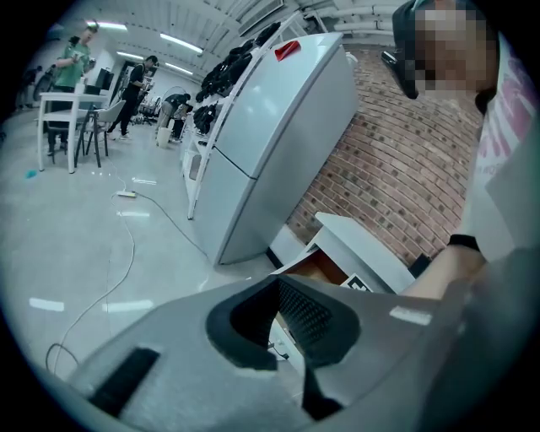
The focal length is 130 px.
The white fridge at pixel (271, 143) is how far from the spot at (253, 239)? In centimetres, please. Answer: approx 65 cm
